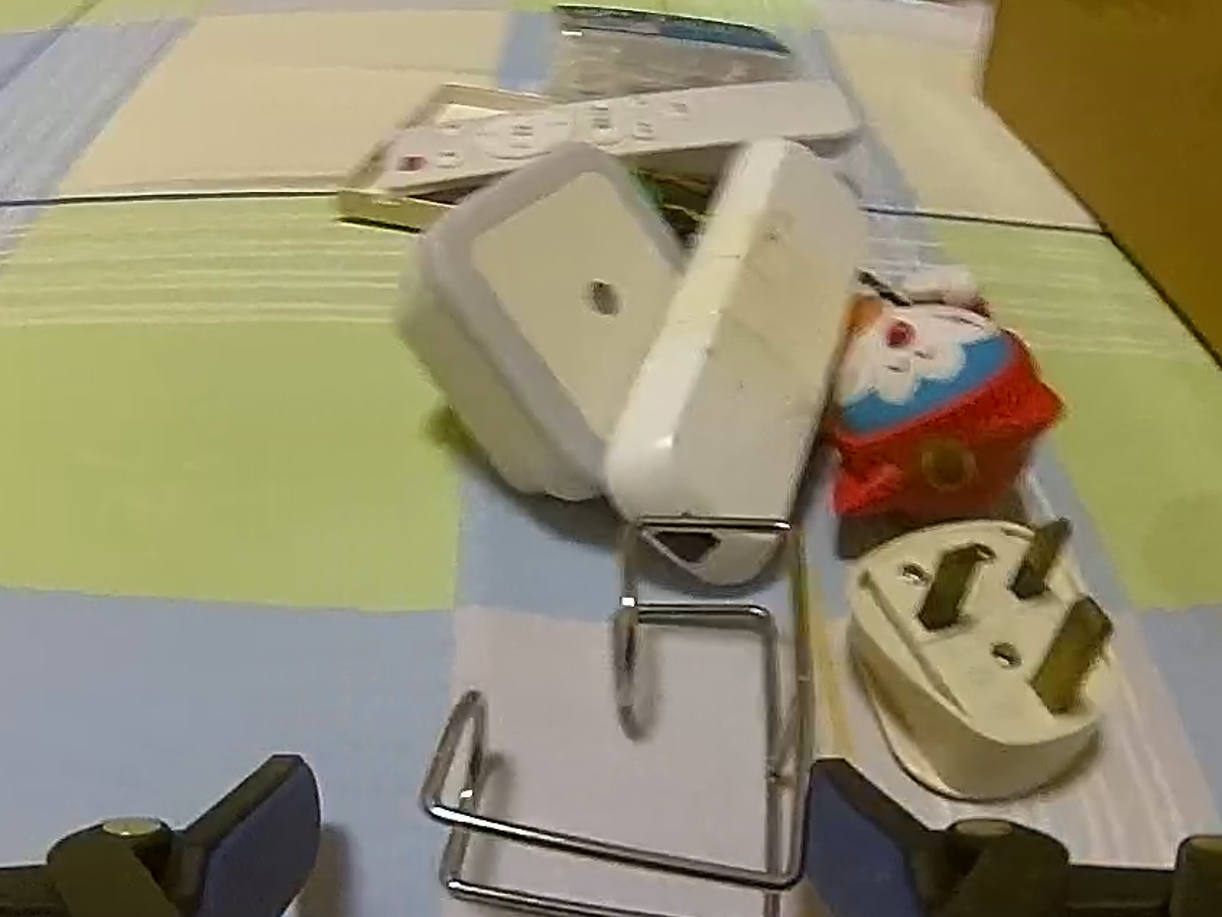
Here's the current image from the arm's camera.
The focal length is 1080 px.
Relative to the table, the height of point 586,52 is 3.0 cm.
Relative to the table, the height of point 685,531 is 1.7 cm.
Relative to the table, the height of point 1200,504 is 0.0 cm.
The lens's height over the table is 16.0 cm.
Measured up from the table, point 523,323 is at 4.1 cm.
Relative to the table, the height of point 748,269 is 4.2 cm.
